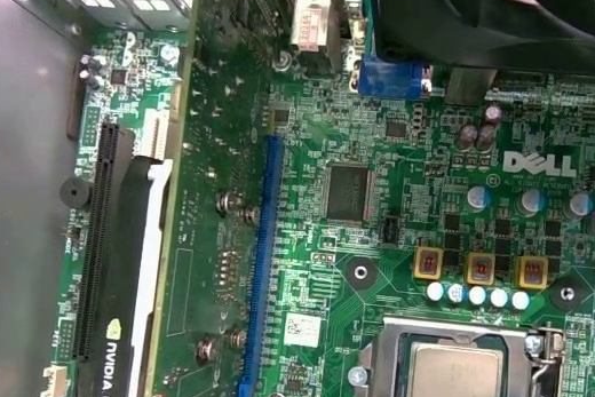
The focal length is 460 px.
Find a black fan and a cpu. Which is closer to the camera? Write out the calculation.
Black fan: pixel (541, 17), depth ≈ 10.9 cm
Cpu: pixel (455, 388), depth ≈ 16.0 cm
Depths: 10.9 < 16.0
Answer: black fan
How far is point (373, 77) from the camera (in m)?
0.160
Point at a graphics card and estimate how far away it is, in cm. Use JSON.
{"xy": [119, 349], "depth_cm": 10.2}
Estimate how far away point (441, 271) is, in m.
0.163
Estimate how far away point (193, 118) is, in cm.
10.6
